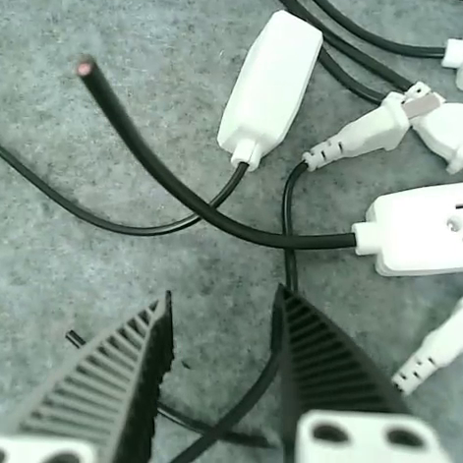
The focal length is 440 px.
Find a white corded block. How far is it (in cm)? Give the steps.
Location: (269, 89)
Opposite edges: (239, 162), (298, 18)
Size in pixels = sqrt((298 - 239)**2 + (162 - 18)**2) = 156 px
Physical size ~ 5.6 cm
Distance from the camera = focal length * physical size / size in pixels = 440 * 5.6 / 156 = 15.8 cm
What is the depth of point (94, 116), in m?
0.179
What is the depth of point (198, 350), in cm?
15.9
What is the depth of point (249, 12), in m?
0.196
